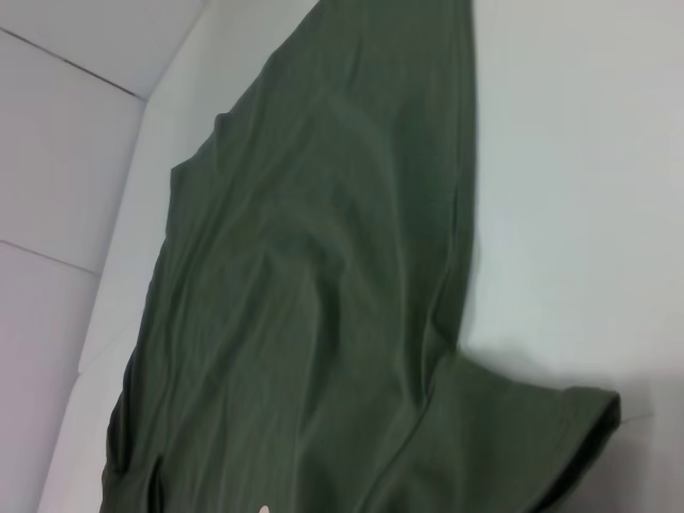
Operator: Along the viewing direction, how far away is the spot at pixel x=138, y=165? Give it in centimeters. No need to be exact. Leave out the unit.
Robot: 113
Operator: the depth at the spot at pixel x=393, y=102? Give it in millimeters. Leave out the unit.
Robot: 427
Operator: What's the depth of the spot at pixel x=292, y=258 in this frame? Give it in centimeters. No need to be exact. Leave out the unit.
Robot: 47
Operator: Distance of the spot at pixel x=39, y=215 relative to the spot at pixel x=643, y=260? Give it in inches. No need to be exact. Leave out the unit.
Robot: 41
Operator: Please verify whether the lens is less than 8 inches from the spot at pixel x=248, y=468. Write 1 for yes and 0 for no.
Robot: 0
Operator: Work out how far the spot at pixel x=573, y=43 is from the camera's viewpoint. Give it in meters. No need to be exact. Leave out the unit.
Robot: 0.30
